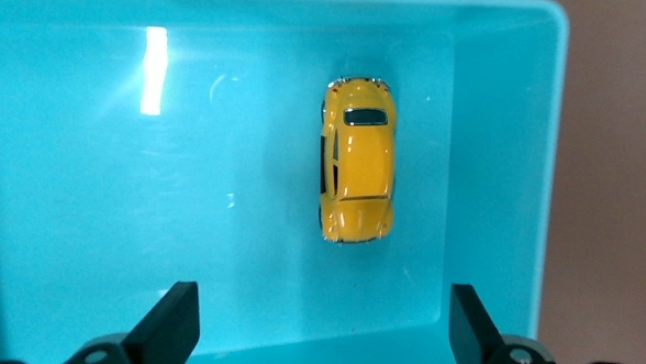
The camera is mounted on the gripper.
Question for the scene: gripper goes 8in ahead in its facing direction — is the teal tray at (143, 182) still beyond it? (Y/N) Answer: N
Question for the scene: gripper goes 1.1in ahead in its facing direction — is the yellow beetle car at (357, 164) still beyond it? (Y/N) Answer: Y
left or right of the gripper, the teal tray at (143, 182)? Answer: Left
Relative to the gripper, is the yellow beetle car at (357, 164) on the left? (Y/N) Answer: N
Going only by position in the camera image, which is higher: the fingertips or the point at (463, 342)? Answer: The fingertips
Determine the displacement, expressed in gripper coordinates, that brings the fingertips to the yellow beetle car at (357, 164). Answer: Right 0.5in, then up 1.5in, then forward 2.7in
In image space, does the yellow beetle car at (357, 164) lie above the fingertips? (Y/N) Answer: Y
